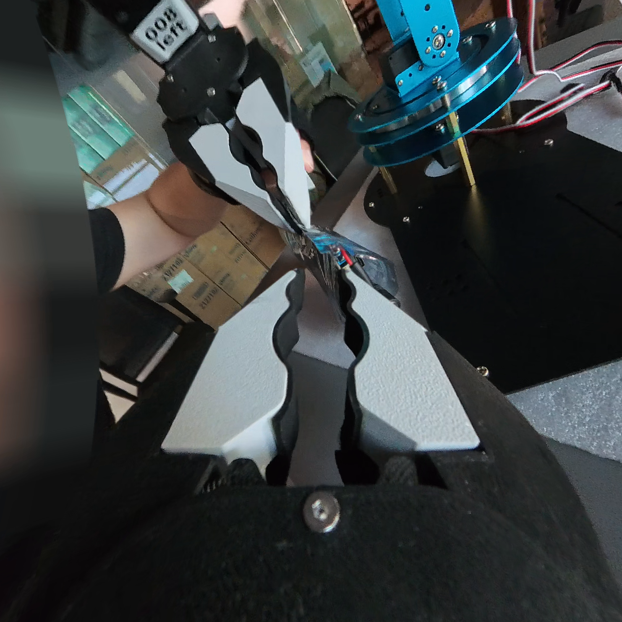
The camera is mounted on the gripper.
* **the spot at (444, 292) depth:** 17.2 centimeters
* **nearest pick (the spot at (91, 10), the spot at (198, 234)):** the spot at (198, 234)
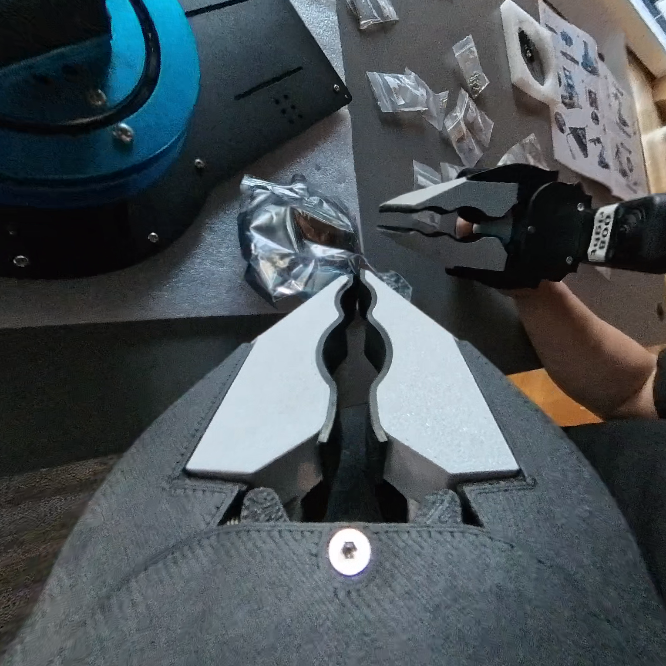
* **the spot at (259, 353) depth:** 9.5 centimeters
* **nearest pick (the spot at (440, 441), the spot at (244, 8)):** the spot at (440, 441)
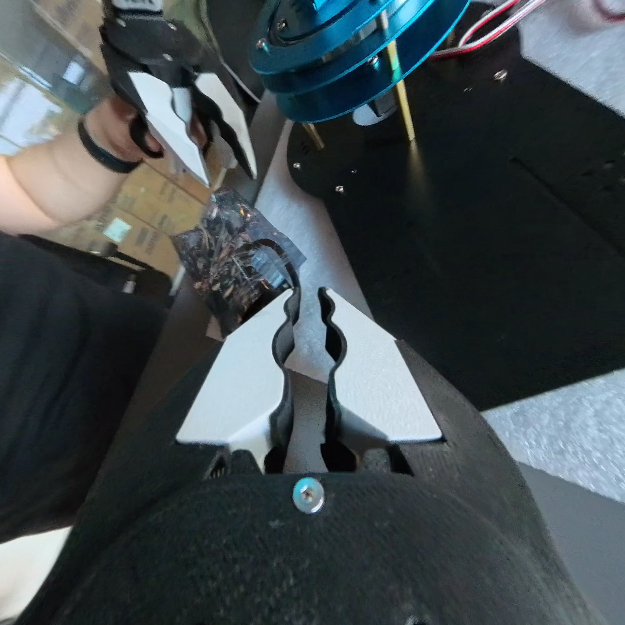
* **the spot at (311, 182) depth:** 19.7 centimeters
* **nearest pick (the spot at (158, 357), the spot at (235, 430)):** the spot at (235, 430)
